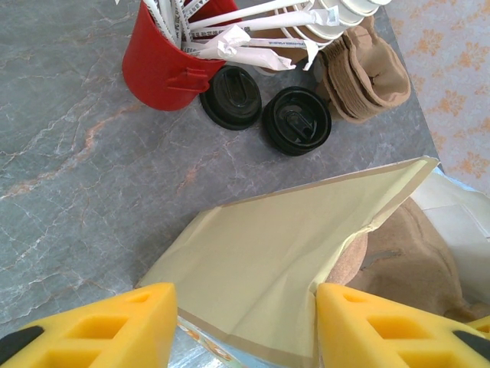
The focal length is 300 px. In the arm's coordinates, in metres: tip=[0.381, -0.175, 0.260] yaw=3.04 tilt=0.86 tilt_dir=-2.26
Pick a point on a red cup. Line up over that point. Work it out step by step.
Red cup: pixel (165, 77)
Going straight down, the gripper lands at: (116, 269)
Offset right in the picture ≈ 0.018 m
Offset up in the picture ≈ 0.177 m
Picture right, in the arm's axes = (cos(yaw), sin(yaw)) = (cos(3.04), sin(3.04)) = (-0.995, 0.101)
Picture up, in the arm's axes = (-sin(yaw), cos(yaw)) = (-0.101, -0.995)
Move = offset right × picture right + offset up × picture up = 0.018 × (-0.995, 0.101) + 0.177 × (-0.101, -0.995) = (-0.036, -0.174) m
Goal = tip + move = (0.381, -0.175) + (-0.036, -0.174) = (0.345, -0.349) m
Length of the move = √((-0.036)² + (-0.174)²) = 0.178 m
Lined up before moving (within 0.02 m)? 0.178 ≥ 0.02, so no
